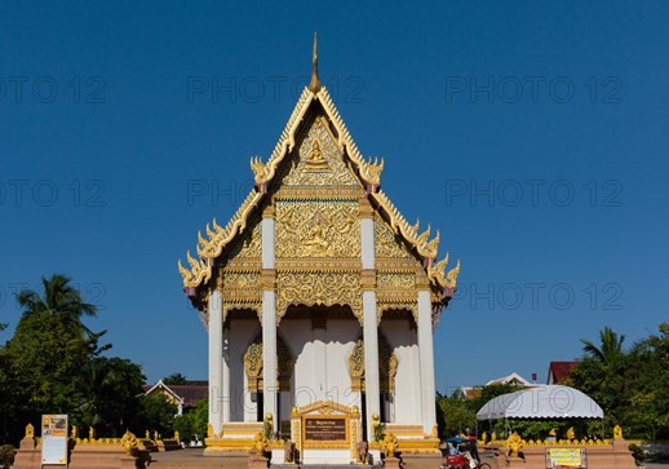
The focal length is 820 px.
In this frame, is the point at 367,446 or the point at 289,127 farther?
the point at 289,127

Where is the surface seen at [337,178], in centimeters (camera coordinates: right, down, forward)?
(10, -178, 2637)

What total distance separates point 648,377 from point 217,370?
65.2 feet

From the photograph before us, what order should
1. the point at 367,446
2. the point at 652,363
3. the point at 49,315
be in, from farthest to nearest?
1. the point at 49,315
2. the point at 652,363
3. the point at 367,446

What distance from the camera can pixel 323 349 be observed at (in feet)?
90.3

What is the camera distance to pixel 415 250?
25.6 meters

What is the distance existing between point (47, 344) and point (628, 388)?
27112mm

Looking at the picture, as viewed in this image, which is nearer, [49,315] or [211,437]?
[211,437]

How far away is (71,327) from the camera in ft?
135

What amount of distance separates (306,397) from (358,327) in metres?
2.88

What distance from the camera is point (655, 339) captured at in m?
27.4

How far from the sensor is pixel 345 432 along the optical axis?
66.1ft

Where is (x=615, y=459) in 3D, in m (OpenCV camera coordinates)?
(7.23, 5.79, 21.31)

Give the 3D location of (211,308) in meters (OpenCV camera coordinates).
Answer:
(-3.76, 2.24, 24.94)

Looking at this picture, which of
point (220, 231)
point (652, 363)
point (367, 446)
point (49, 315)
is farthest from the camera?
point (49, 315)

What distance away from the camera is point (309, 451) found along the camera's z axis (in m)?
20.1

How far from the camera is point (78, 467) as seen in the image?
20.9 m

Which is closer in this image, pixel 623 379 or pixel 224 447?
pixel 224 447

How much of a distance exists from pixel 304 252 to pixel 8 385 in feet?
38.7

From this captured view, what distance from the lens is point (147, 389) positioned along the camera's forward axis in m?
69.4

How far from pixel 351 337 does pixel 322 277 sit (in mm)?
3131

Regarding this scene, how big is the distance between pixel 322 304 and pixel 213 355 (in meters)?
3.67

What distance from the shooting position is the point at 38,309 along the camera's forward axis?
41907mm
